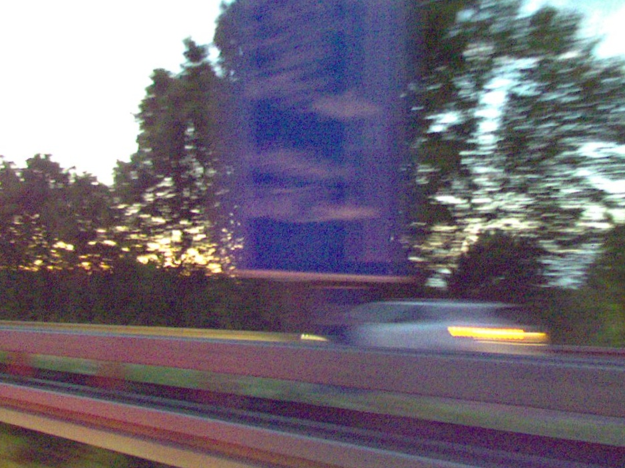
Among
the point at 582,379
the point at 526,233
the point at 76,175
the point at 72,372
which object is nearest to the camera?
the point at 72,372

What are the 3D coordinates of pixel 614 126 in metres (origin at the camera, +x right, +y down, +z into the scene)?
(7.70, -2.65, 17.55)

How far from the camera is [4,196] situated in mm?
34207

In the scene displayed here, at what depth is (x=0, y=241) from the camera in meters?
34.9

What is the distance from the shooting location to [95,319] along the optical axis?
31.2 metres

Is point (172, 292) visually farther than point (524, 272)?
Yes

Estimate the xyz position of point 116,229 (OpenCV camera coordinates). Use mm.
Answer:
(-8033, -176, 26897)

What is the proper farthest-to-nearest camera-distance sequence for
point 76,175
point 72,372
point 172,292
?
point 76,175 > point 172,292 > point 72,372

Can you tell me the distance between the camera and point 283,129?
4.88m

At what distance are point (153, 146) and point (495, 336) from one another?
1636 cm

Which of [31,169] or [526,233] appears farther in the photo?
[31,169]

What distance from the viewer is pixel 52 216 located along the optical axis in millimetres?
31090

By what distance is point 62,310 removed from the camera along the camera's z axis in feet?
109

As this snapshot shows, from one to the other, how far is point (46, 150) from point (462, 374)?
30549 millimetres

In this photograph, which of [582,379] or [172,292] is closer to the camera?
[582,379]

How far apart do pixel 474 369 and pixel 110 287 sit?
21.2m

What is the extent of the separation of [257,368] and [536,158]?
826cm

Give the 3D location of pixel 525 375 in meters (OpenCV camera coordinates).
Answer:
(3.58, 2.33, 11.24)

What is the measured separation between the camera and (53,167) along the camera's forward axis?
109ft

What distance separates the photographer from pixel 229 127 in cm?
444

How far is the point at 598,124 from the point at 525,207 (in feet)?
14.6

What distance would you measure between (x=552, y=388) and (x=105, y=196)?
72.5 ft

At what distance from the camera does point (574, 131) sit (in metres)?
19.5
